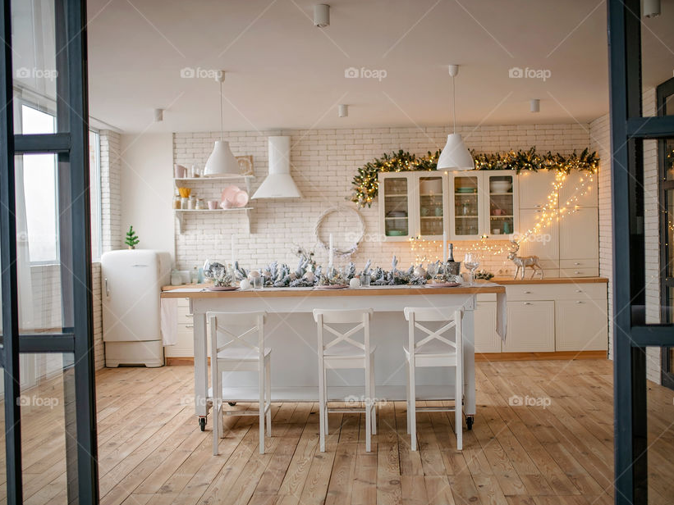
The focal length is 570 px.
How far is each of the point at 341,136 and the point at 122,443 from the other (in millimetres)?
4586

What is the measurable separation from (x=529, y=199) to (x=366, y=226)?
2049 mm

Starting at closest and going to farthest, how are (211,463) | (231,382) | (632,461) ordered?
(632,461), (211,463), (231,382)

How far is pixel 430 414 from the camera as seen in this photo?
466 cm

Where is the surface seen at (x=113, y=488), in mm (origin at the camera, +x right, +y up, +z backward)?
(-1284, -1359, -3313)

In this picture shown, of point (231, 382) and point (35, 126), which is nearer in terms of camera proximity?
point (35, 126)

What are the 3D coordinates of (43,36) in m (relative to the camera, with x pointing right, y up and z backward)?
(-1.20, 0.89, -2.37)

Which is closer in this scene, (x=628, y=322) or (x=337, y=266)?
(x=628, y=322)

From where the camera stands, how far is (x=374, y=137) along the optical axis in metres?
7.31

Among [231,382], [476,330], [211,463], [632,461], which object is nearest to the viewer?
[632,461]

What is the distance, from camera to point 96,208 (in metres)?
7.16

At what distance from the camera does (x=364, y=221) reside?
7.36 metres

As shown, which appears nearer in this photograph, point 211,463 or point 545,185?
point 211,463

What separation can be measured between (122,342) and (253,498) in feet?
13.6

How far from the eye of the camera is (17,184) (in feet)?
7.83

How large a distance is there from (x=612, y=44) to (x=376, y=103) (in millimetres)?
4050

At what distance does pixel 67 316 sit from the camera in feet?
7.69

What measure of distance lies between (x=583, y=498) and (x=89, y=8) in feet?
13.2

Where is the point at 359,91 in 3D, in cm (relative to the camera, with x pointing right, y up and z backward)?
(21, 156, -551)

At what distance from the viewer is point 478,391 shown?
5.36 m

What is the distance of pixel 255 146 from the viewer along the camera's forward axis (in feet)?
24.3

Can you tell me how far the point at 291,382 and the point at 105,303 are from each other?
314cm

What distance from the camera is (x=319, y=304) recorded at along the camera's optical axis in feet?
14.2
